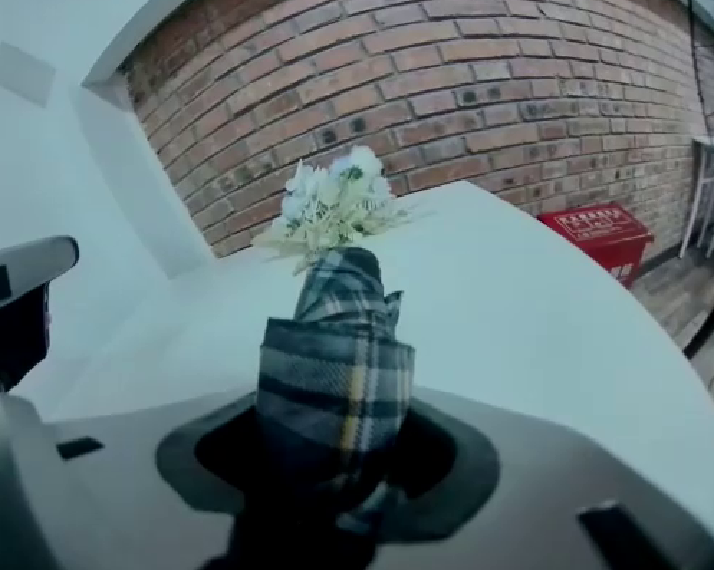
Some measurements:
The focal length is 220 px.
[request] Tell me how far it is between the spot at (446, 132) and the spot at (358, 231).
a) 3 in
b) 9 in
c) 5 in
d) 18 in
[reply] d
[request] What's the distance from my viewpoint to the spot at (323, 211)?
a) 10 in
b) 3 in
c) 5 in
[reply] a
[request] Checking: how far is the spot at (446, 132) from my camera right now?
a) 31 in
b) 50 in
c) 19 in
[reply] c
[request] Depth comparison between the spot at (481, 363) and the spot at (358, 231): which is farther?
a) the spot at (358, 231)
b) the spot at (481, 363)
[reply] a
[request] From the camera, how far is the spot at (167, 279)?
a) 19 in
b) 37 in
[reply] a
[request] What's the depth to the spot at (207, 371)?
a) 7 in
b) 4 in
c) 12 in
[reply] a
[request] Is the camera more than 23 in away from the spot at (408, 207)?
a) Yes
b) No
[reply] b
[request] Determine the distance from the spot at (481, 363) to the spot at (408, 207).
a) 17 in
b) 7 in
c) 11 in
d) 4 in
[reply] c
